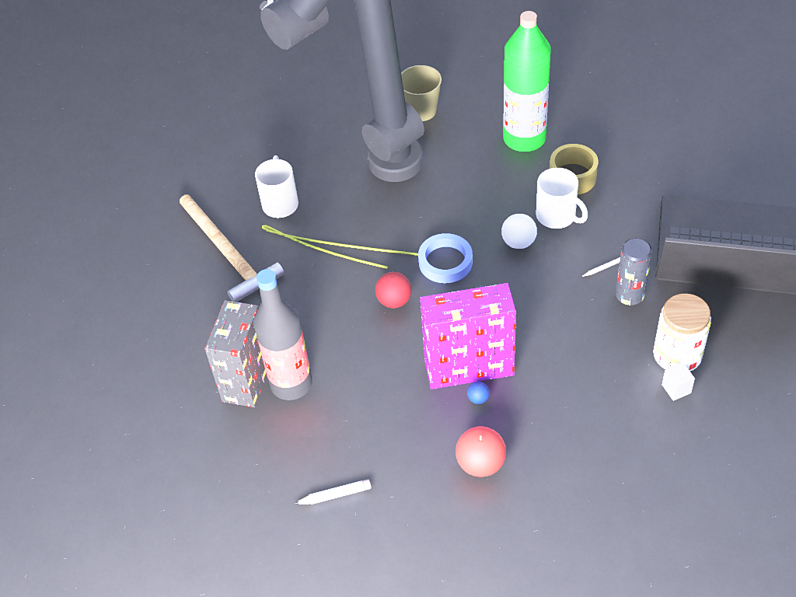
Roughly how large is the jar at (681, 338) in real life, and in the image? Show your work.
Real size ≈ 12.5 cm
Endpoints: (676, 364), (690, 294)
Size in pixels = √((690 − 676)² + (364 − 294)²) = 71 px
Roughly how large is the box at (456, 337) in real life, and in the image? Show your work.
Real size ≈ 15.3 cm
Endpoints: (424, 343), (514, 328)
Size in pixels = √((514 − 424)² + (343 − 328)²) = 91 px
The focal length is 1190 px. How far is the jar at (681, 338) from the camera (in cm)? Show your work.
Depth = focal length × real size / size in pixels = 1190 × 12.5 / 71 = 209.5 cm
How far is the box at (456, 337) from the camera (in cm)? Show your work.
Depth = focal length × real size / size in pixels = 1190 × 15.3 / 91 = 200.1 cm
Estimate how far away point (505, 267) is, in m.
2.247
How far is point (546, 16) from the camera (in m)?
2.680
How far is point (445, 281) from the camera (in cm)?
223.0
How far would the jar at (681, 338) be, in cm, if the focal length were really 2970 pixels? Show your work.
Depth = focal length × real size / size in pixels = 2970 × 12.5 / 71 = 522.9 cm
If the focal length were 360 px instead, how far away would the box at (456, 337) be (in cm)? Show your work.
Depth = focal length × real size / size in pixels = 360 × 15.3 / 91 = 60.5 cm
